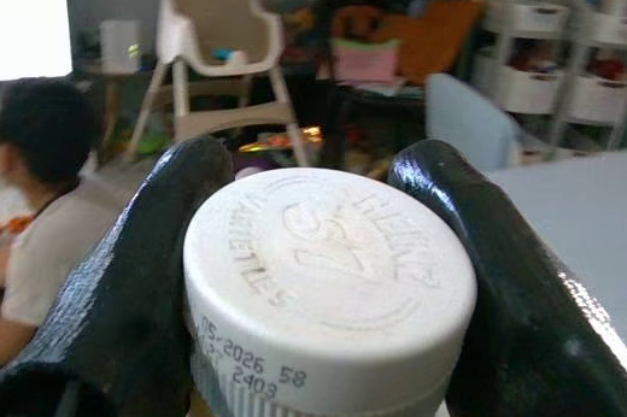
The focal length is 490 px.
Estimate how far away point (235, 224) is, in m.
0.066
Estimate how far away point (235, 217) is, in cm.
6.7
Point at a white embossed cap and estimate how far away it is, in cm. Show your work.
Location: (333, 287)
Endpoints: (187, 300), (474, 300)
Apparent size = 474 - 187 = 287 px
Physical size ~ 3.5 cm
Distance = focal length * physical size / apparent size = 490 * 3.5 / 287 = 6.0 cm
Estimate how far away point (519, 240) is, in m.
0.063
